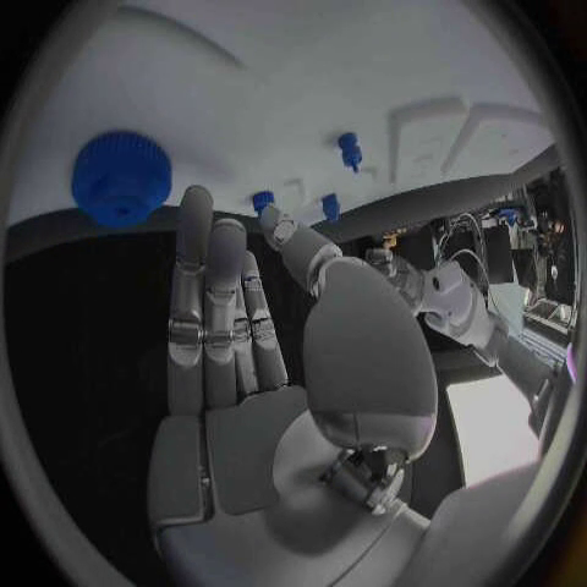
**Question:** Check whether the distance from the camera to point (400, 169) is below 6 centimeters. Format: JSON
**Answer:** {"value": false}

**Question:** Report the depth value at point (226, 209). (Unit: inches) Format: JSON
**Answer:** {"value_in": 6.2}

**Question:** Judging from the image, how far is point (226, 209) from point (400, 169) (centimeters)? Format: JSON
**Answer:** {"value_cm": 17.7}

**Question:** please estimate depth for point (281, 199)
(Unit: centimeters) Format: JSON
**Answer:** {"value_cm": 17.0}

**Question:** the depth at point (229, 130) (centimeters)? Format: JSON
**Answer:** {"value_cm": 6.9}

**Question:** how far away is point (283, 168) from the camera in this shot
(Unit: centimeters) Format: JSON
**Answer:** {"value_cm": 11.6}

